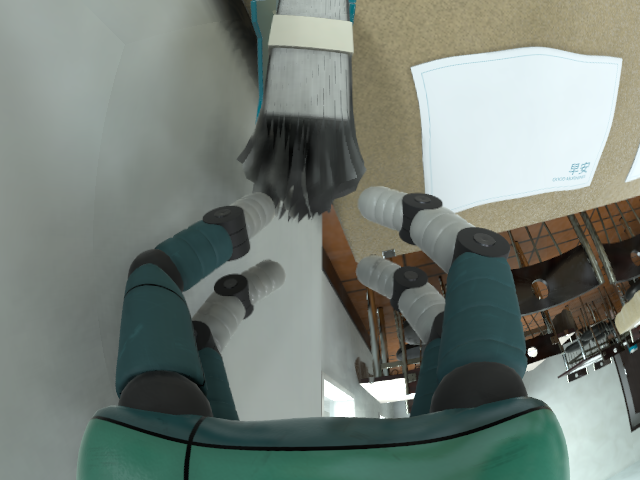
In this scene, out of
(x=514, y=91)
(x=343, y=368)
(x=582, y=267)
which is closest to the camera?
(x=514, y=91)

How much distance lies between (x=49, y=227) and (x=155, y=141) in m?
0.08

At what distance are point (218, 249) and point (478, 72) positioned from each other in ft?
1.14

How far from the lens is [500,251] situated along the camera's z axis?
0.07m

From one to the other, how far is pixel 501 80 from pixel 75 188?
0.41 metres

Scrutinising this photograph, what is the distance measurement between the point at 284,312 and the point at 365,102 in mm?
252

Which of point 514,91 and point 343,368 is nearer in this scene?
point 514,91

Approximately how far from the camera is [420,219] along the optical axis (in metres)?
0.10

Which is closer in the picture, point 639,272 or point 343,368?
point 639,272

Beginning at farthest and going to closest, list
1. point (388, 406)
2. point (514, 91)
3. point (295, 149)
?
point (388, 406)
point (514, 91)
point (295, 149)

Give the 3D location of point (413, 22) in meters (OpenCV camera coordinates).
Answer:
(0.100, -0.232, 0.235)

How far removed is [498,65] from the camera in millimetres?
255

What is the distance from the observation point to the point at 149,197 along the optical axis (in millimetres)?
128

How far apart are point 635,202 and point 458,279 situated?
2759mm

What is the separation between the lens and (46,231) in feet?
0.23

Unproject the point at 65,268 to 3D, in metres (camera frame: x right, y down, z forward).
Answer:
(-0.093, 0.010, 0.076)

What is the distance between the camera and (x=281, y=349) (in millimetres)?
235

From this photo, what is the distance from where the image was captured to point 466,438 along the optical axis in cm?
2.8

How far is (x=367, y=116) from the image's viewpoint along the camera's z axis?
0.33 meters

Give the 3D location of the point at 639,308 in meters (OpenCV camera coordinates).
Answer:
(2.443, 0.524, 1.174)

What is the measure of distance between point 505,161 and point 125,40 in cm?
46.1

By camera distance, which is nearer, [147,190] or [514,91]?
[147,190]

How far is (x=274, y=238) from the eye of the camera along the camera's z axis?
27.5 centimetres
